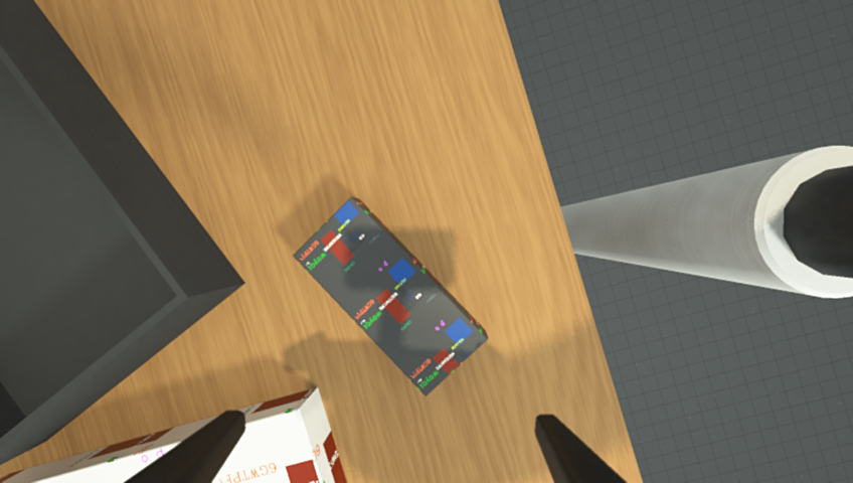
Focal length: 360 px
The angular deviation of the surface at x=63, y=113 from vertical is 0 degrees.
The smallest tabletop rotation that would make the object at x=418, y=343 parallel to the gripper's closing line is 45 degrees.
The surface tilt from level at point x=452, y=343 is 0 degrees.
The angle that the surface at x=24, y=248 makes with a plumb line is 90 degrees.
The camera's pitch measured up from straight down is 4 degrees.
